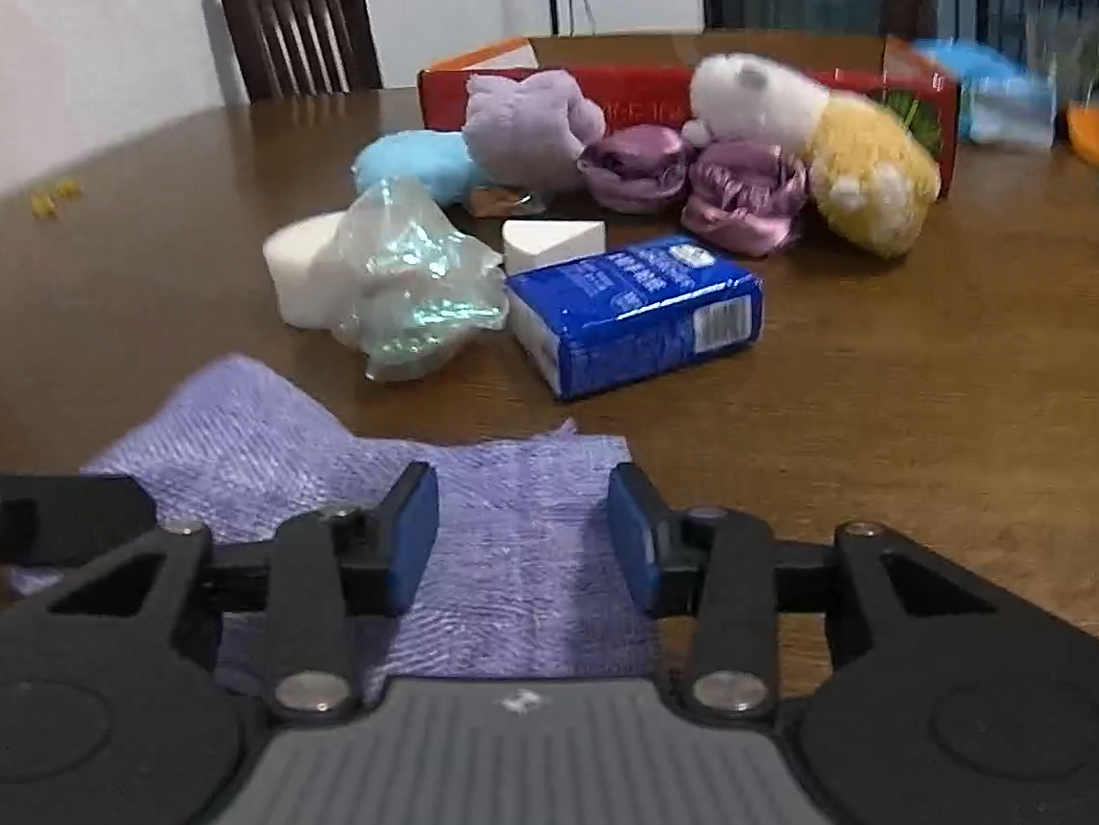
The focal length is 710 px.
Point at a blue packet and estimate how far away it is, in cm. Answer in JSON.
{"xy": [636, 313], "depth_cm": 21.0}
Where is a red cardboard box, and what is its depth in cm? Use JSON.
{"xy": [636, 75], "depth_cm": 37.2}
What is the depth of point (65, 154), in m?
0.75
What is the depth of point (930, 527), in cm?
14.9
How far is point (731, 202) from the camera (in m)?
0.31
